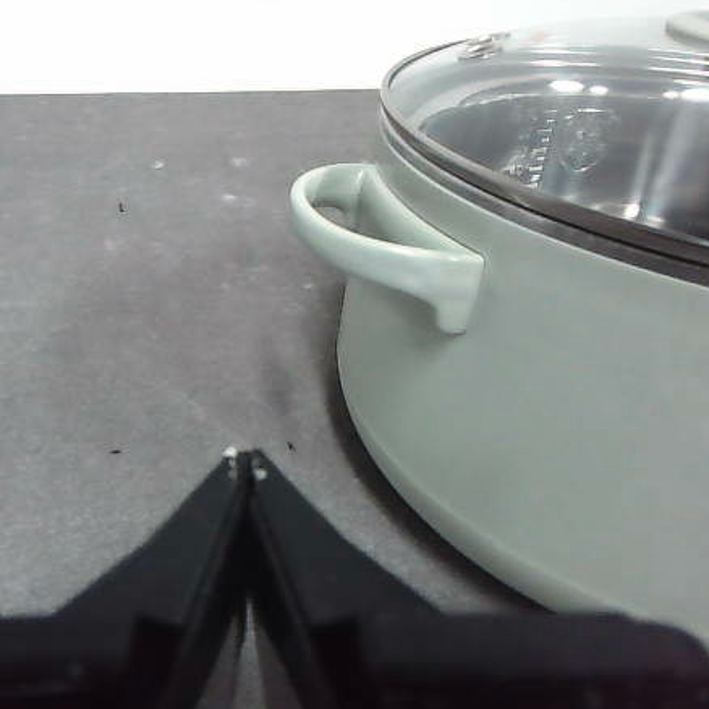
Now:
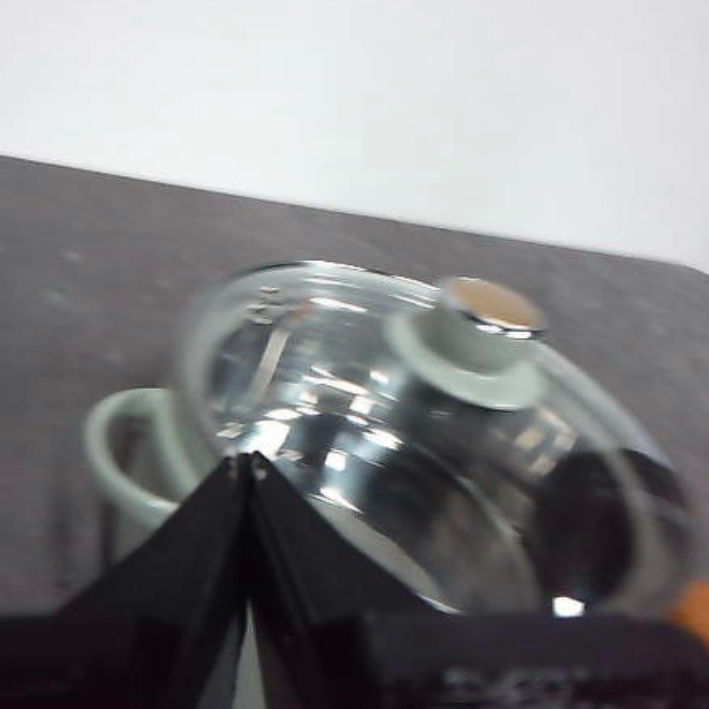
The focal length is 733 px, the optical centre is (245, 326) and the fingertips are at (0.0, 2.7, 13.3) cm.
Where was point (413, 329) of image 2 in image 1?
out of view
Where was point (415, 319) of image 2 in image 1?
out of view
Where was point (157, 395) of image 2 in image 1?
[367, 170]
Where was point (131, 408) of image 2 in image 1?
[332, 189]
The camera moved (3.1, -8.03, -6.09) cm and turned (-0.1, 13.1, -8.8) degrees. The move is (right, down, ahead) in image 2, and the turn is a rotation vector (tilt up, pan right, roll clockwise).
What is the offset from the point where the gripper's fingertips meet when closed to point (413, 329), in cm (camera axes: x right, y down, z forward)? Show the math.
Same point in image 1: out of view, so can't triangulate
Depth ≈ 32.2 cm
Right of the camera = (x - centre x) · depth / focal length = (413 - 245) · 32.2 / 733 = 7.4 cm
Down from the camera = (y - centre y) · depth / focal length = (329 - 326) · 32.2 / 733 = 0.1 cm
Offset = (right, down, depth) - fingertips = (7.4, 0.1, 32.2) - (0.0, 2.7, 13.3) = (7.4, -2.6, 18.9) cm
Between the fingers? no
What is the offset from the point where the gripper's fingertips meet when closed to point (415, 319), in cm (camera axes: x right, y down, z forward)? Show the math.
Same point in image 1: out of view, so can't triangulate
Depth ≈ 32.7 cm
Right of the camera = (x - centre x) · depth / focal length = (415 - 245) · 32.7 / 733 = 7.6 cm
Down from the camera = (y - centre y) · depth / focal length = (319 - 326) · 32.7 / 733 = -0.3 cm
Offset = (right, down, depth) - fingertips = (7.6, -0.3, 32.7) - (0.0, 2.7, 13.3) = (7.6, -3.0, 19.4) cm
Between the fingers? no
